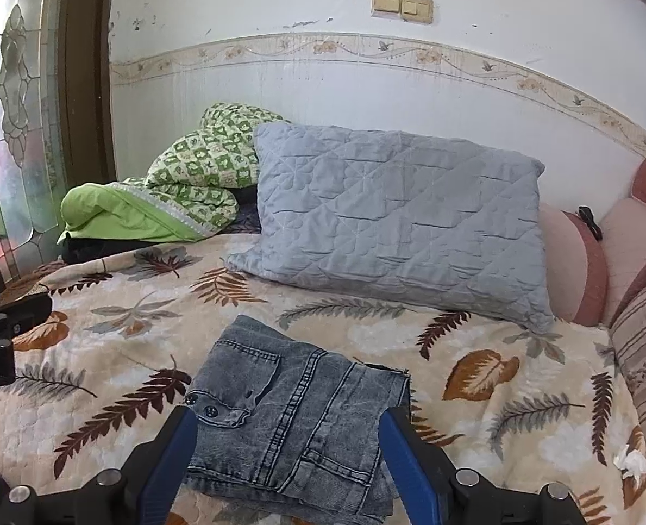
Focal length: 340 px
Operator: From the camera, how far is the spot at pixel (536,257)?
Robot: Approx. 56.1 cm
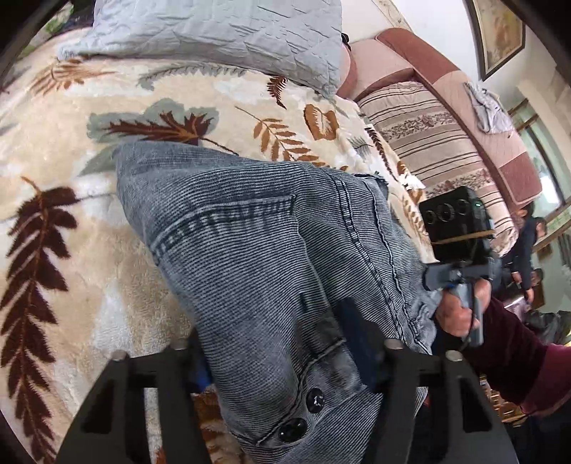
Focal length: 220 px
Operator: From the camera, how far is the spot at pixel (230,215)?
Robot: Approx. 9.7 cm
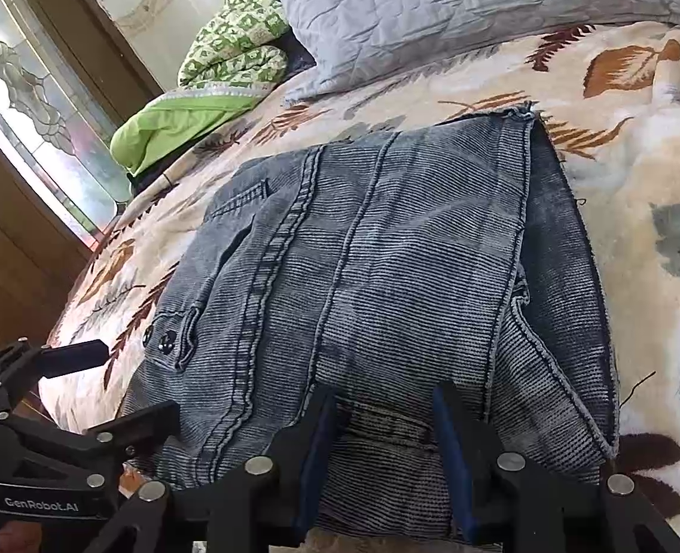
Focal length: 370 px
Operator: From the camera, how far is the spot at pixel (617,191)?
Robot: Approx. 14.6 cm
